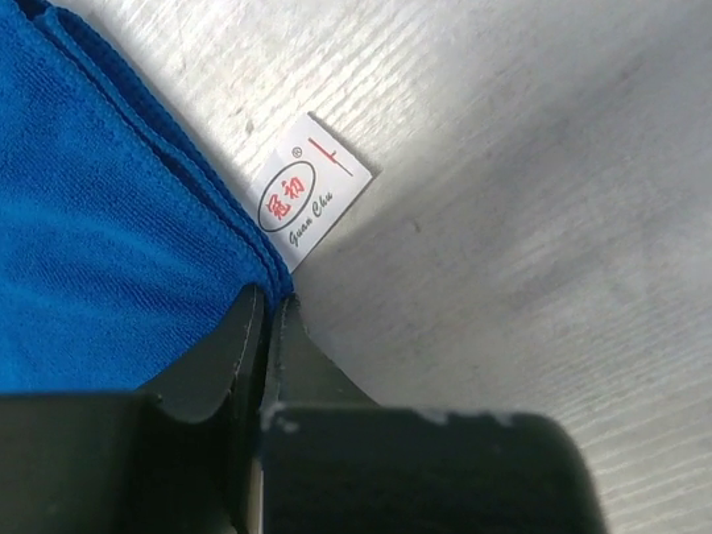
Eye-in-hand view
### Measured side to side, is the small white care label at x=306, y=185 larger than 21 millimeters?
Yes

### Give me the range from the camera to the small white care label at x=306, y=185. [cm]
About 14.3 centimeters

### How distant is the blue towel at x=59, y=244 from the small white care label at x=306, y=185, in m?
About 0.078 meters

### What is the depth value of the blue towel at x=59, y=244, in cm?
About 15.9 centimeters

